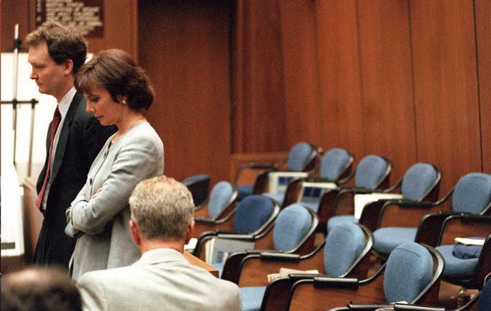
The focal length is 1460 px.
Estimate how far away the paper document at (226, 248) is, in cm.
935.3
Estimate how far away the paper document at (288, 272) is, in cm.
751.2
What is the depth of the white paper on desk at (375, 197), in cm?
1074.6
